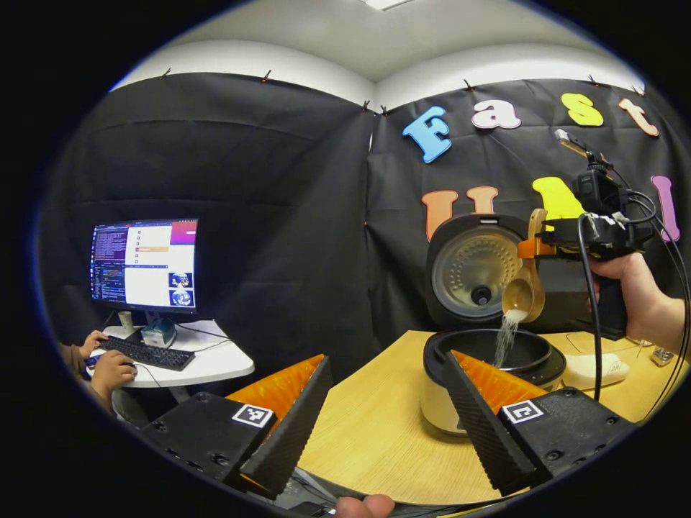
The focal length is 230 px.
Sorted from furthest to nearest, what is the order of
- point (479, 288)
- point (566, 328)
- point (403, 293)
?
point (403, 293)
point (566, 328)
point (479, 288)

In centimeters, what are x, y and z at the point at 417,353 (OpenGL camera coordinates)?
(20.6, -32.6, -60.6)

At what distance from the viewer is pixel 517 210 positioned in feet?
2.021

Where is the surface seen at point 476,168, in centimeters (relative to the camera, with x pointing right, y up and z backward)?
(50.1, 41.9, -73.3)

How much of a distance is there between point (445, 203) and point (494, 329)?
0.652m

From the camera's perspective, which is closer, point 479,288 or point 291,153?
point 479,288

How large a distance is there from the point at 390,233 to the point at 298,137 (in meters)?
0.646

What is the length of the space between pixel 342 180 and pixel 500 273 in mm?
844

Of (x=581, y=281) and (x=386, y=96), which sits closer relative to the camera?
(x=581, y=281)

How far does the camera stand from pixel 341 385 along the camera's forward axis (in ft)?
1.441

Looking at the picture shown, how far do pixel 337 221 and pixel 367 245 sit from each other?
0.642ft

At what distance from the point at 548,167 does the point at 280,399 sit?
0.946 meters

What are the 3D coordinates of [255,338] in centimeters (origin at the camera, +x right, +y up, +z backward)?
(-37.2, -34.8, -80.8)

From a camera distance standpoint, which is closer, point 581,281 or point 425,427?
point 425,427

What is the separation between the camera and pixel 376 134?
1.077 metres

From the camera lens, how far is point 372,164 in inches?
41.84

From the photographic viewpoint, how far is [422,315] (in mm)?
884

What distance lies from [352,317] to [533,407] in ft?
3.265

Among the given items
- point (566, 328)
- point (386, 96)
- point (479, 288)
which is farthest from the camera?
point (386, 96)

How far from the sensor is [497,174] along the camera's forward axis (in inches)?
26.22

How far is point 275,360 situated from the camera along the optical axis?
838 millimetres

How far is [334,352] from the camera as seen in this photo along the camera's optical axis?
3.145 feet

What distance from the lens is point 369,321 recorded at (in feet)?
3.439
